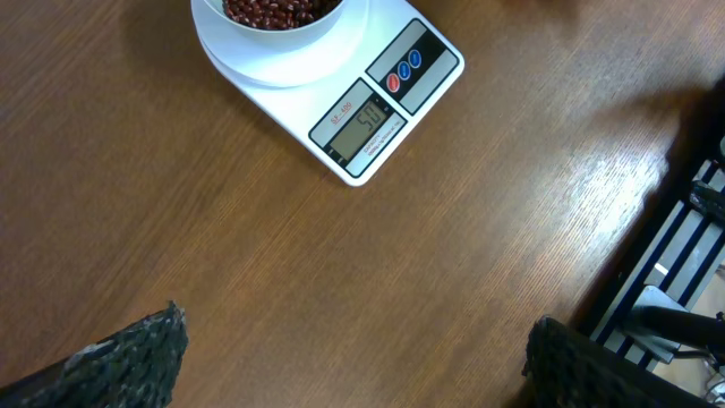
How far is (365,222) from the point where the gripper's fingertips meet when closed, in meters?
0.226

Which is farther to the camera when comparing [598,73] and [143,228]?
[598,73]

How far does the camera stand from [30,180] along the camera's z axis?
309mm

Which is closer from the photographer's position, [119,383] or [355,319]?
[119,383]

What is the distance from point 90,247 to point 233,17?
0.733 feet

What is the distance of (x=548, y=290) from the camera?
12.80 inches

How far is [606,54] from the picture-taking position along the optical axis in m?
0.348

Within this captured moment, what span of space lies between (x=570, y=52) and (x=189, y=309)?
0.415 m

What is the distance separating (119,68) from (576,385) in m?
0.391

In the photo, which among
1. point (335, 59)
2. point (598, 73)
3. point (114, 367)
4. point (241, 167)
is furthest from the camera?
point (598, 73)

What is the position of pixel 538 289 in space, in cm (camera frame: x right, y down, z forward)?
(15.5, 7.5, 32.5)

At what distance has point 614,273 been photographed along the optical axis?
33.0 cm

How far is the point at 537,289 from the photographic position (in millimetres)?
325

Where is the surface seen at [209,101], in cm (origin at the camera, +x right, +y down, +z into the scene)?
(-13.6, -9.1, 32.3)

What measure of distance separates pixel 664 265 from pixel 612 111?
145 mm

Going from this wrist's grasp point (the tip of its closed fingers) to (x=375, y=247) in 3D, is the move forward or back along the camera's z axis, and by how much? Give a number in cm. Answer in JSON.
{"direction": "forward", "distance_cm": 22.4}

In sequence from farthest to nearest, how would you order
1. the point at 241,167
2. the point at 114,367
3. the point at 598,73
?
the point at 598,73, the point at 241,167, the point at 114,367

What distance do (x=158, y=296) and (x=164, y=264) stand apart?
0.027 meters

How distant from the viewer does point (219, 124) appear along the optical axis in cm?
32.2

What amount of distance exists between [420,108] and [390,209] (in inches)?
3.58

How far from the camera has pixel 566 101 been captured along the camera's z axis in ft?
1.120

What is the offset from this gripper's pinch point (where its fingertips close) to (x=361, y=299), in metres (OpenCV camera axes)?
(0.000, 0.048, 0.220)

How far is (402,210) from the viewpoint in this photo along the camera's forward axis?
0.324 metres

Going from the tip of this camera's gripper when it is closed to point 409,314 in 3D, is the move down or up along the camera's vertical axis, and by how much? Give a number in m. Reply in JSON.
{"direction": "down", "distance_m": 0.061}

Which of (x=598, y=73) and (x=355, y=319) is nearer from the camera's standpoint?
(x=355, y=319)

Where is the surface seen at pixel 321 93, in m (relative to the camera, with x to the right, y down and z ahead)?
(-0.035, -0.092, 0.305)

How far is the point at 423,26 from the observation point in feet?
1.040
